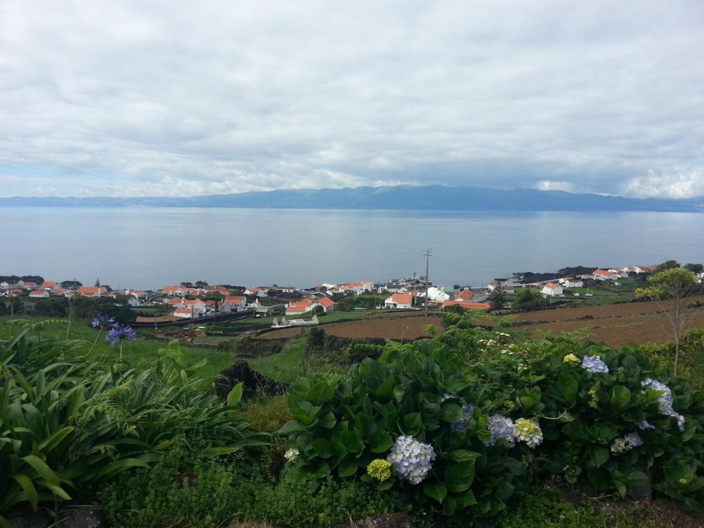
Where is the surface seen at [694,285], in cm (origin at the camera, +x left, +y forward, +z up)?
(-507, 719, -32)

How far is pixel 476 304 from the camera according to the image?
100.0 feet

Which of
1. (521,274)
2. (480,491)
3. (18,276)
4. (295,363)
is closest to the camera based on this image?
(480,491)

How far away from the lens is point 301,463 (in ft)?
11.1

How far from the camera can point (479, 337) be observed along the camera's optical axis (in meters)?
4.81

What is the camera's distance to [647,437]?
3795mm

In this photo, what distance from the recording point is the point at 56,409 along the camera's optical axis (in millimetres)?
3273

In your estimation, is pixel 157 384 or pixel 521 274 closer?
pixel 157 384

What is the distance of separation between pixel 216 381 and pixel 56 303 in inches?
630

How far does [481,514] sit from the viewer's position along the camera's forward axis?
10.6 ft

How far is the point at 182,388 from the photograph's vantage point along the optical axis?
4.11 m

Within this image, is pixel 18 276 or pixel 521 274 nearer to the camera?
pixel 18 276

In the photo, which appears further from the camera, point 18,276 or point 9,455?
point 18,276

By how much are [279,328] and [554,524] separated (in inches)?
866

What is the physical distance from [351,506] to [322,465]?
0.35 meters

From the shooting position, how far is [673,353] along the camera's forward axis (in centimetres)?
690

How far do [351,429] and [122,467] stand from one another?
1491mm

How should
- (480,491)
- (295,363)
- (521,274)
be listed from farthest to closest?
(521,274)
(295,363)
(480,491)

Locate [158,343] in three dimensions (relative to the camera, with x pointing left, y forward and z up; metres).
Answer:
(4.75, 11.92, -1.95)

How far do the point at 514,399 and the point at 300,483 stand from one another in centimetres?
183

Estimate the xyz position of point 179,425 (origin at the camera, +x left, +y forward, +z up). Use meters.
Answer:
(1.28, 3.62, -1.20)

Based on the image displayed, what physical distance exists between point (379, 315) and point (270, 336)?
955 cm

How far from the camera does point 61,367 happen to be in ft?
14.9
